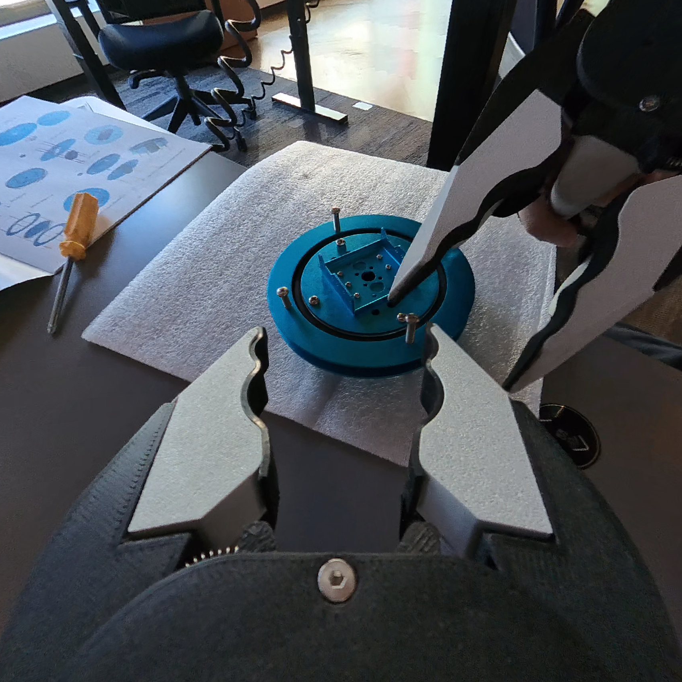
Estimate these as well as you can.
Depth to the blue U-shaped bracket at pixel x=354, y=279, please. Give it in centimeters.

It's about 18.9 cm away.

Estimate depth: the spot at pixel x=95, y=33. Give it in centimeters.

I'd estimate 155.3 cm.

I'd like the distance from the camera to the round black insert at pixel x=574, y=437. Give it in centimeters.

Its depth is about 15.9 cm.

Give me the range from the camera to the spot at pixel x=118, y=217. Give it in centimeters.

29.8 cm from the camera.

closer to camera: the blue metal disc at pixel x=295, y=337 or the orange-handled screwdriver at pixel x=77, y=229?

The blue metal disc, by the look of it.

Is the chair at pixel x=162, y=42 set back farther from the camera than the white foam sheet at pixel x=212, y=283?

Yes.

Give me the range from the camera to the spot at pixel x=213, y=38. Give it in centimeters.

Looks like 150.4 cm.

